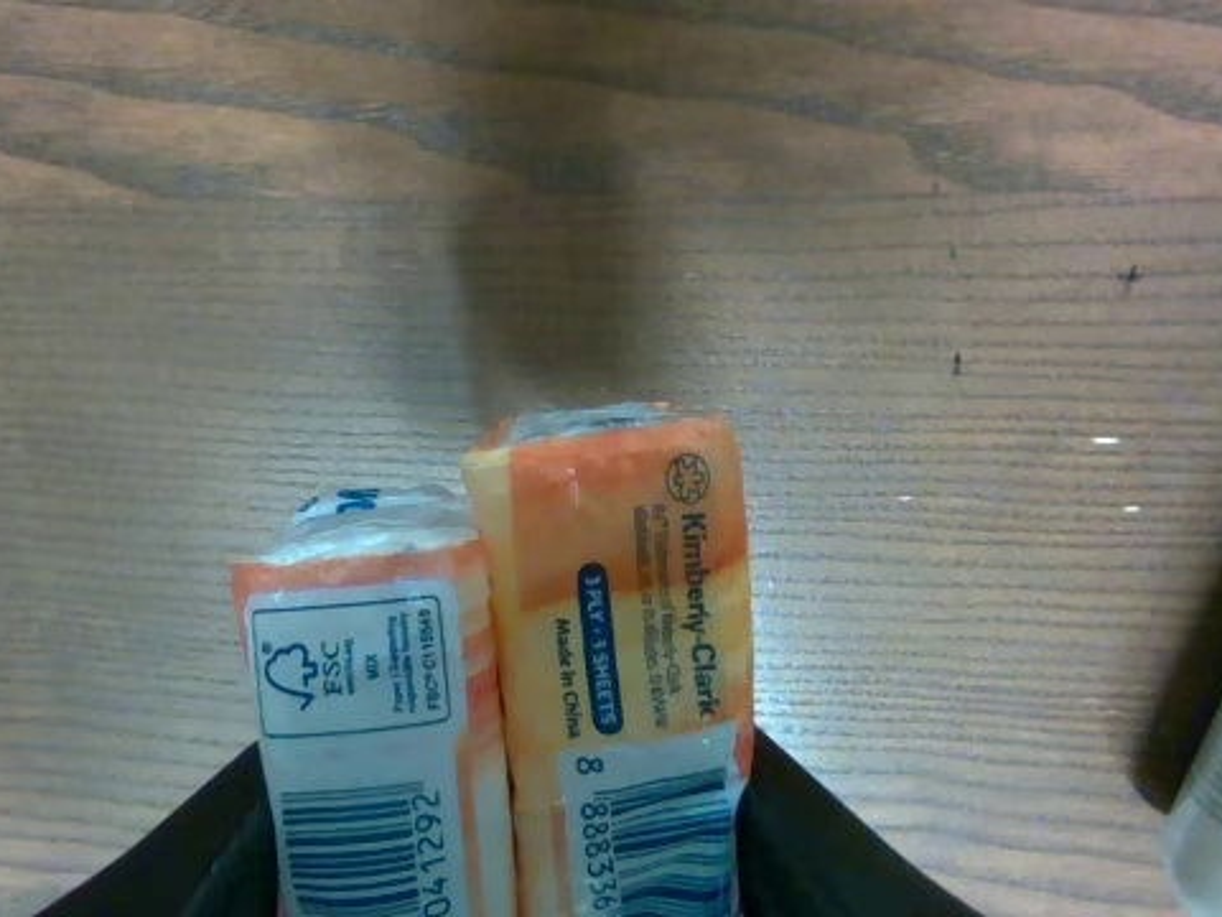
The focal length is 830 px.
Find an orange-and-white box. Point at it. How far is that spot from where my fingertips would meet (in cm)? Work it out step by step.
Where the fingertips would meet: at (495, 752), depth ≈ 9.5 cm
Orange-and-white box: at (360, 599), depth ≈ 7.0 cm
Ahead = object depth - fingertip depth = 7.0 - 9.5 = -2.5 cm
Right of the fingertips ≈ -1.1 cm
Down from the fingertips ≈ -2.2 cm
Distance = sqrt(ahead^2 + right^2 + down^2) = sqrt((-2.5)^2 + (-1.1)^2 + (-2.2)^2) = 3.5 cm
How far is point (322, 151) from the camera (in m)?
0.17
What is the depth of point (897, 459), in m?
0.18
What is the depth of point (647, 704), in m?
0.07
